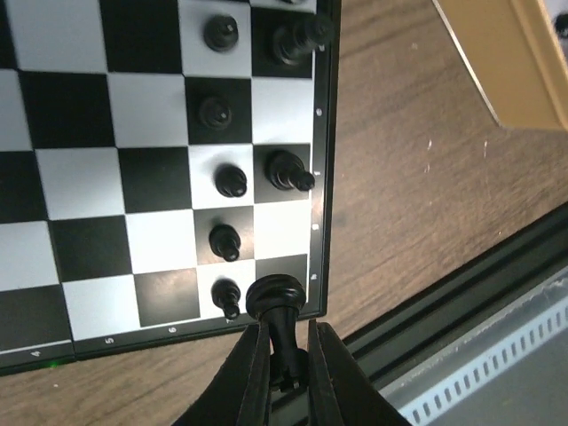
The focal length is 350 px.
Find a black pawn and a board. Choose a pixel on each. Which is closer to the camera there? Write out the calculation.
Black pawn: pixel (225, 293), depth ≈ 18.8 cm
Board: pixel (111, 203), depth ≈ 16.2 cm
Comparison: 16.2 < 18.8
Closer to the camera: board
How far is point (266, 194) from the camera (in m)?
0.186
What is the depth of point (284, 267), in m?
0.202
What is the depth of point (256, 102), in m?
0.170
